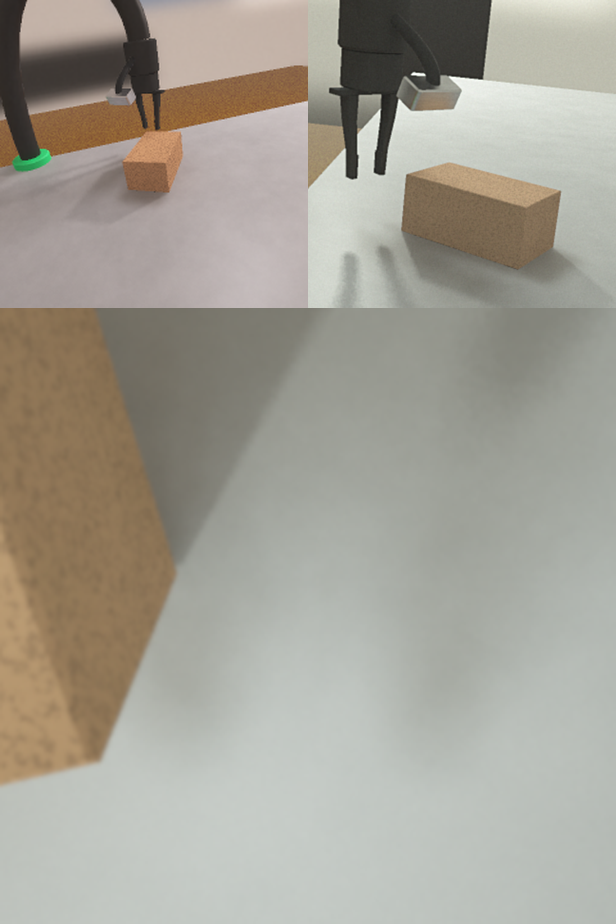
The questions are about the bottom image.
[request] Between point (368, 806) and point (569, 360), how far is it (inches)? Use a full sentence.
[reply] distance from point (569, 360) to point (368, 806) is roughly 2.8 in
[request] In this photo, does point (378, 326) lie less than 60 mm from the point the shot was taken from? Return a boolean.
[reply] False
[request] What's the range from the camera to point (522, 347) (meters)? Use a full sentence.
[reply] The depth of point (522, 347) is 0.139 m.
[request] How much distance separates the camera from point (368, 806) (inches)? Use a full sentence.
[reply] The depth of point (368, 806) is 6.3 in.
